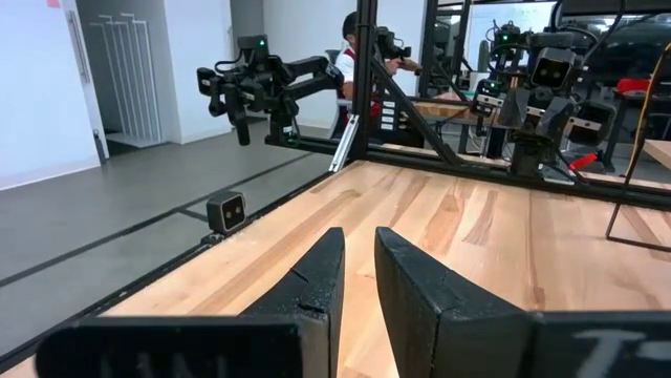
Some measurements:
The surface at (121,99) is farther from the camera than the surface at (144,166) by twenty-two inches.
Of the surface at (432,105) and the surface at (598,222), the one in front from the camera's view is the surface at (598,222).
Seen from the camera, the surface at (568,253) lies at a depth of eighteen inches.
The estimated depth of the surface at (463,286) from the camera is three inches.
The surface at (275,251) has a depth from the camera of seventeen inches.
In the real scene, the surface at (568,253) and the surface at (598,222) are separated by six inches, point to point.
